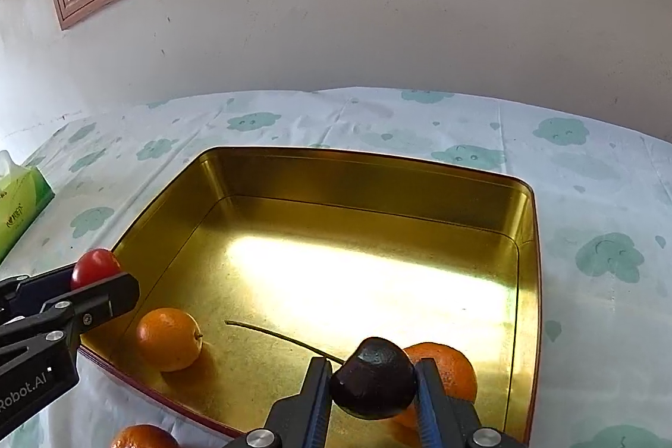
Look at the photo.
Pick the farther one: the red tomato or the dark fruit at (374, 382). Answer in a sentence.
It's the red tomato.
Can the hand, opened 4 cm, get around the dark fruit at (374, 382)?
yes
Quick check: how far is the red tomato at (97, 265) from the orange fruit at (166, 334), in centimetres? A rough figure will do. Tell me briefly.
roughly 5 cm
